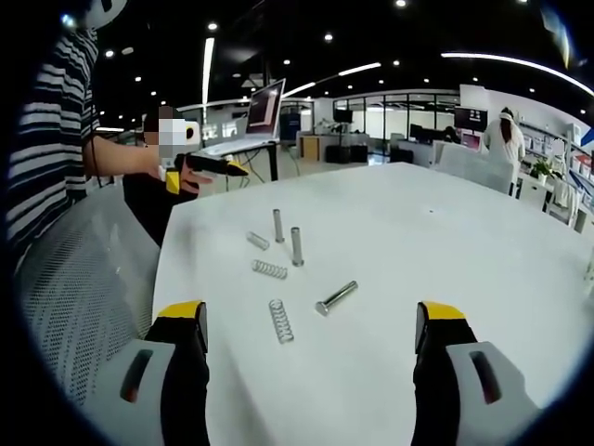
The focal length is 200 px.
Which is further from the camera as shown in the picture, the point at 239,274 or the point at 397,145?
the point at 397,145

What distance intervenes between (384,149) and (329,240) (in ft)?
17.775

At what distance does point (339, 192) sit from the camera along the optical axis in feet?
1.870

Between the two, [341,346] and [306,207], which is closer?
[341,346]

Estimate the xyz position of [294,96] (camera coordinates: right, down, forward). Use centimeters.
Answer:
(-30.6, -368.7, 505.2)

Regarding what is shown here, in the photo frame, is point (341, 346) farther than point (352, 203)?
No

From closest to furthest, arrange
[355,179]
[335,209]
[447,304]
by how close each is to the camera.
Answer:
[447,304] → [335,209] → [355,179]

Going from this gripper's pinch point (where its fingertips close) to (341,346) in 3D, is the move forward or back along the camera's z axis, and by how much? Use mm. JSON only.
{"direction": "forward", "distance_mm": 32}

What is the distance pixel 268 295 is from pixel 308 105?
6.082 metres

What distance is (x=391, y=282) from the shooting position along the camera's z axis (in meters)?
0.232

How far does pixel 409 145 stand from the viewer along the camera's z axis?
13.137 feet

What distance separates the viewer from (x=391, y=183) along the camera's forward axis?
65.4 centimetres

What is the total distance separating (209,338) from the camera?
0.163 metres

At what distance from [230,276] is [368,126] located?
5874 mm

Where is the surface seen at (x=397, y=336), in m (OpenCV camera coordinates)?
(0.094, 0.119, 0.157)

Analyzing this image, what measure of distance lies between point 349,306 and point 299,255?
103 millimetres

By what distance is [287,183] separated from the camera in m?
0.688

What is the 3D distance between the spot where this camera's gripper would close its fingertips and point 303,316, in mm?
83

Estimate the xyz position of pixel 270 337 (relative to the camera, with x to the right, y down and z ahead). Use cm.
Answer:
(-3.5, 11.9, 17.0)

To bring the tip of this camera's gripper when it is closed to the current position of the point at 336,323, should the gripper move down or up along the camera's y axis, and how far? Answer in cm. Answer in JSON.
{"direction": "down", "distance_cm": 4.7}

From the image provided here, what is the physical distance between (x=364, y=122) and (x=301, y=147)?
2.008 m

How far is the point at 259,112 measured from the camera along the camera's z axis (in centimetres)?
77.3

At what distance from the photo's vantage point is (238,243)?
33.7 centimetres

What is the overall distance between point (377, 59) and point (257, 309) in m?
5.283

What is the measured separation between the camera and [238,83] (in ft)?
13.549

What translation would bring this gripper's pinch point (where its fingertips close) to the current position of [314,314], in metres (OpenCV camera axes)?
(0.006, 0.042, 0.072)

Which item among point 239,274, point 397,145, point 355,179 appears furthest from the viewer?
point 397,145
